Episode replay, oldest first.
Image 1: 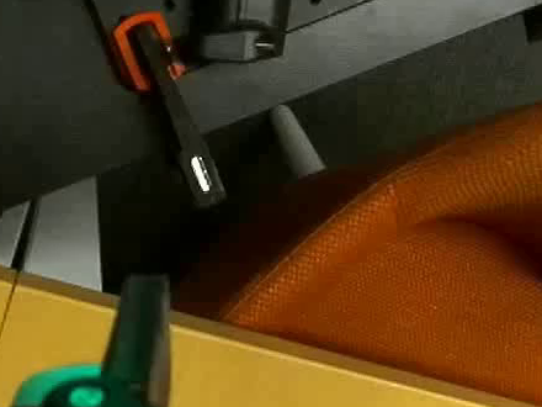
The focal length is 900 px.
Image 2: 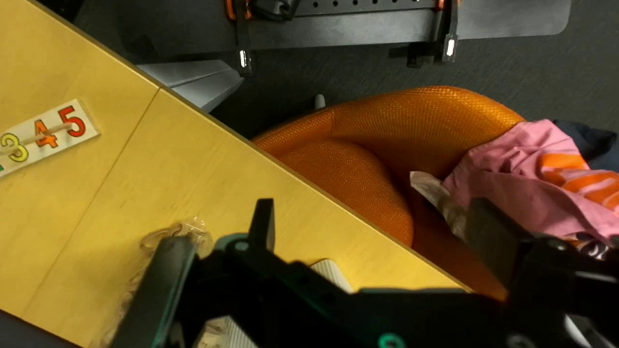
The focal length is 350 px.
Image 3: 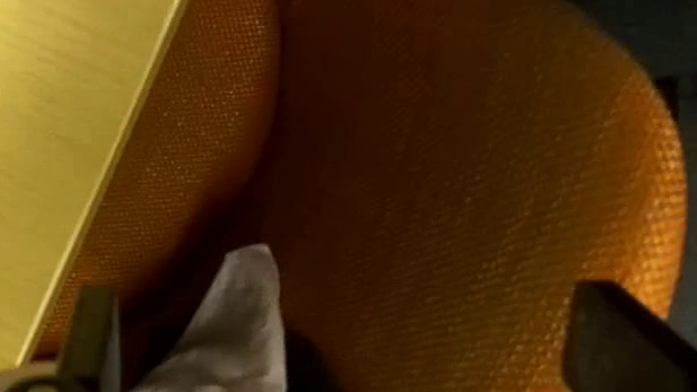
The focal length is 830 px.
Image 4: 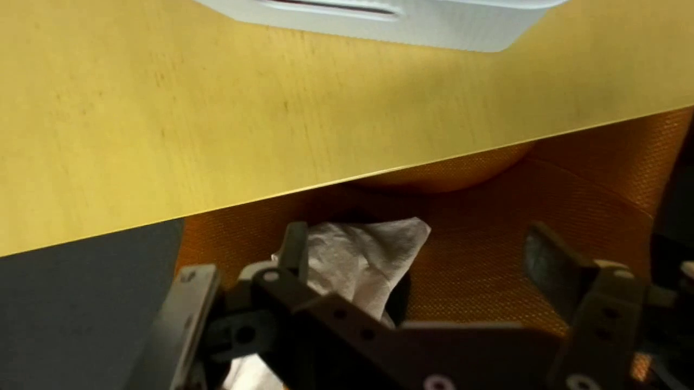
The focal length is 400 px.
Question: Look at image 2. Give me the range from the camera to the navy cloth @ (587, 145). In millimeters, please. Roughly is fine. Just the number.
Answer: 483

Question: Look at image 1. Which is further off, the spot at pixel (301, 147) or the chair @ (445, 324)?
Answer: spot at pixel (301, 147)

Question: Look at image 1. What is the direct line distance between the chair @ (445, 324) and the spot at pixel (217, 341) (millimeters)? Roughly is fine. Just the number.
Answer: 386

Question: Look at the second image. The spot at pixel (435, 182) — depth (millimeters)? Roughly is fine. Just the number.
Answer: 699

